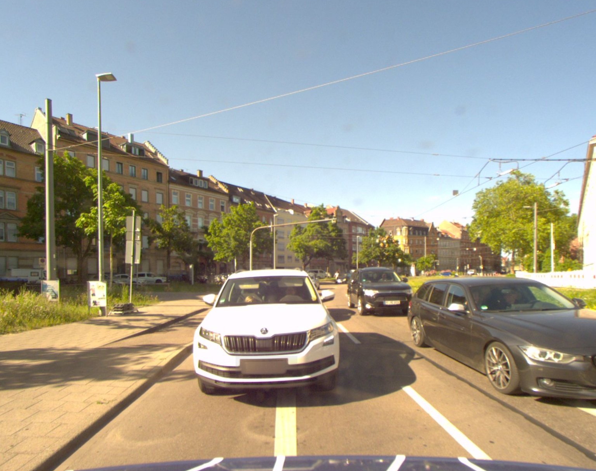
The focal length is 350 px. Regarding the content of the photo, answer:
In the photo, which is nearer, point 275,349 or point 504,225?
point 275,349

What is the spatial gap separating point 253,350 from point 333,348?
1.01 metres

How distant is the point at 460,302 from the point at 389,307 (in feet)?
17.4

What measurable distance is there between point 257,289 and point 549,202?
206 feet

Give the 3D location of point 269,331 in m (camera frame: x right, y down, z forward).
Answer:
(-0.35, 1.16, 4.14)

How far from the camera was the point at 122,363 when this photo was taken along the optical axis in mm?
6280

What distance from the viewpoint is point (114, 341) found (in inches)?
326

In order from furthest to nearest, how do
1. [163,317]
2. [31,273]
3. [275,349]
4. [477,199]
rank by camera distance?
[477,199]
[31,273]
[163,317]
[275,349]

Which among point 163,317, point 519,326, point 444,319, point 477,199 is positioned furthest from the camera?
point 477,199

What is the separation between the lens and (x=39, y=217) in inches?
1088

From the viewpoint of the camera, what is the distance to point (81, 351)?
23.6 ft

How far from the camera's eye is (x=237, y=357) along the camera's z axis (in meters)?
3.76

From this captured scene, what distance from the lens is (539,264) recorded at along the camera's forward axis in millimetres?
42333

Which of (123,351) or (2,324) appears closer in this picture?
(123,351)

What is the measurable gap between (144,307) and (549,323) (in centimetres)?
1564

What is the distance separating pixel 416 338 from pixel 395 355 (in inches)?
23.1

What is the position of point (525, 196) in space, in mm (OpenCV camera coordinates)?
(34773, -5509, 57078)

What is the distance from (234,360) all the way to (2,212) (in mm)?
47251

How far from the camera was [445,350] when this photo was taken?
578cm

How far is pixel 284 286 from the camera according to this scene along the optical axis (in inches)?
220

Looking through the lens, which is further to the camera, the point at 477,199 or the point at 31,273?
the point at 477,199

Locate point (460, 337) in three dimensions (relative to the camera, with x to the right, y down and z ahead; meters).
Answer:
(2.37, 1.50, 5.14)

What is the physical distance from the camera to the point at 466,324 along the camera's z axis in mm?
5188
